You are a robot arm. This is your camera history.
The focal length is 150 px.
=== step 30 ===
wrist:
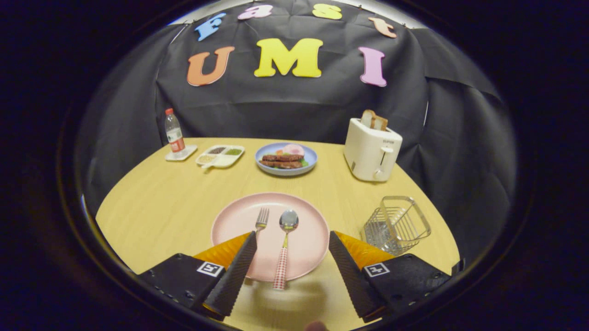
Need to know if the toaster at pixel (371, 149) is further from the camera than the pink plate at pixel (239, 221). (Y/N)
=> Y
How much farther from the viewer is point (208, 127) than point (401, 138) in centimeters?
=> around 37.7 cm
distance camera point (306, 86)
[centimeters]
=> around 63.1 cm
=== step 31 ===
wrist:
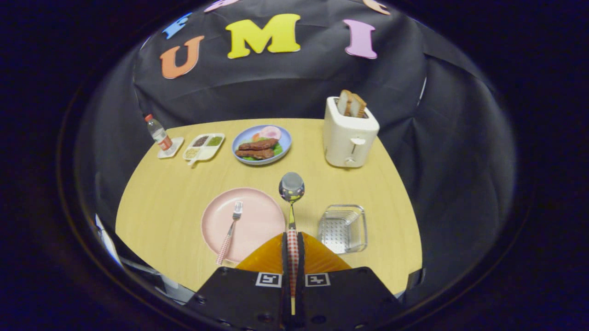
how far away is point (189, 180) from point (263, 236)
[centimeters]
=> around 32.1 cm
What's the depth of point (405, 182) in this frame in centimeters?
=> around 78.2 cm
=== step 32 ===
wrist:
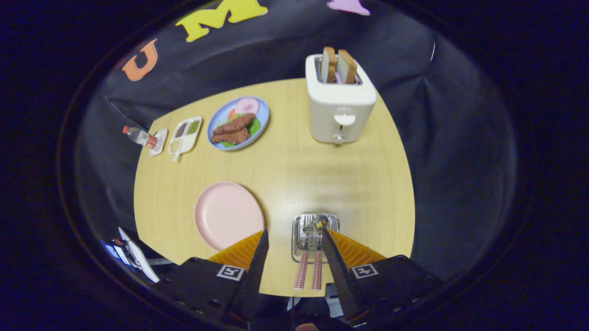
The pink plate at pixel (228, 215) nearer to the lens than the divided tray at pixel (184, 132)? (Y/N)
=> Y
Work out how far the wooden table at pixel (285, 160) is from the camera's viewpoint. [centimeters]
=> around 35.9 cm
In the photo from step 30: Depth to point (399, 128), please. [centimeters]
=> around 71.4 cm
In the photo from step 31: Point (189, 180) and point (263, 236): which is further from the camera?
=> point (189, 180)
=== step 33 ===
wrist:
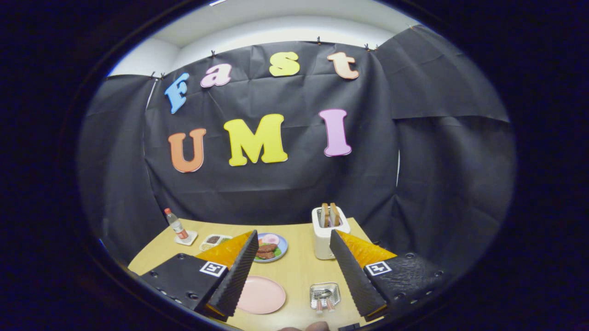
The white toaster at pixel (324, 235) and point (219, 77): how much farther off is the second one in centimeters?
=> around 27.7 cm
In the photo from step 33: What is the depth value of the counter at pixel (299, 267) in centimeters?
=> around 43.2 cm
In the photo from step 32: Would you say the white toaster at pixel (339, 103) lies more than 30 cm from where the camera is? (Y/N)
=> N
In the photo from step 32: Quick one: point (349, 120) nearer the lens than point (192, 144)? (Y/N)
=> Y
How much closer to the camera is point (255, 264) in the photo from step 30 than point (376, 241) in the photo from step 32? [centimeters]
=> 9.8 cm
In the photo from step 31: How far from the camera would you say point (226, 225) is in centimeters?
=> around 29.2 cm
